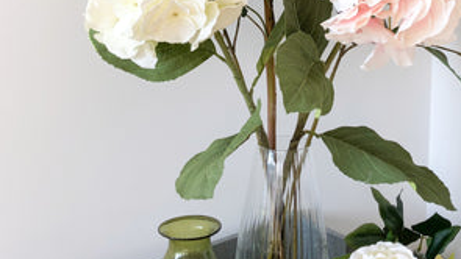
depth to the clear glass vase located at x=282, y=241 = 47 inches
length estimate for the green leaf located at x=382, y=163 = 6 inches
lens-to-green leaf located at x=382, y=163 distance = 43 inches
